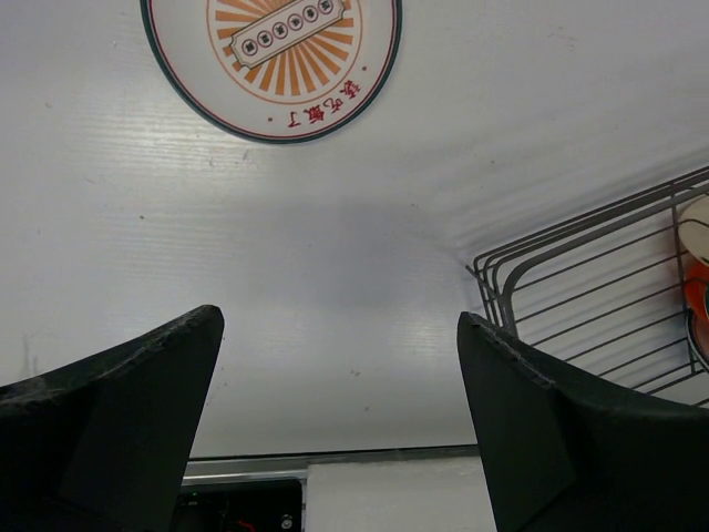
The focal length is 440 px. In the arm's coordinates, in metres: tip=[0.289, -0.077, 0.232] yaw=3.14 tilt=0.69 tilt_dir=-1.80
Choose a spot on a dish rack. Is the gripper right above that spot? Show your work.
Dish rack: at (589, 288)
Going straight down, the gripper lands at: (299, 235)
Gap right in the picture ≈ 0.275 m
Gap up in the picture ≈ -0.057 m
Picture right, in the arm's axes = (cos(yaw), sin(yaw)) = (cos(3.14), sin(3.14)) = (-1.000, 0.002)
Picture up, in the arm's axes = (-sin(yaw), cos(yaw)) = (-0.002, -1.000)
Move = gap right × picture right + gap up × picture up = 0.275 × (-1.000, 0.002) + (-0.057) × (-0.002, -1.000) = (-0.275, 0.058) m
Target = tip + move = (0.289, -0.077) + (-0.275, 0.058) = (0.014, -0.019) m
Length of the move = √((-0.275)² + 0.058²) = 0.281 m
Lined up (within 0.02 m)? 0.281 ≥ 0.02, so no
